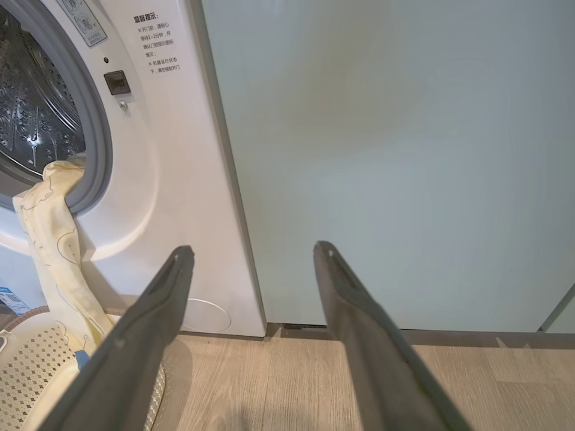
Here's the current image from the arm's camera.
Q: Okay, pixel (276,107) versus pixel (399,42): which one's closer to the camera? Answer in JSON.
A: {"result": "pixel (399,42)"}
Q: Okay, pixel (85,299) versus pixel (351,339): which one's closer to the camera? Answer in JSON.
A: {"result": "pixel (351,339)"}
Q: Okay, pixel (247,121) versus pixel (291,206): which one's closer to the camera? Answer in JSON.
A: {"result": "pixel (247,121)"}
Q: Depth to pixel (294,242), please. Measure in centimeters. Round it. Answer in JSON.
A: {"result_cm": 38}
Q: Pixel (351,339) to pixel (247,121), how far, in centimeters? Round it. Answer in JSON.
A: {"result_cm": 24}
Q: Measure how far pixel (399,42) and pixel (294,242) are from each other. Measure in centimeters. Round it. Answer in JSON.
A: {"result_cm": 24}
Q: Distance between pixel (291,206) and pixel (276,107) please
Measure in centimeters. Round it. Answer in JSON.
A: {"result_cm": 12}
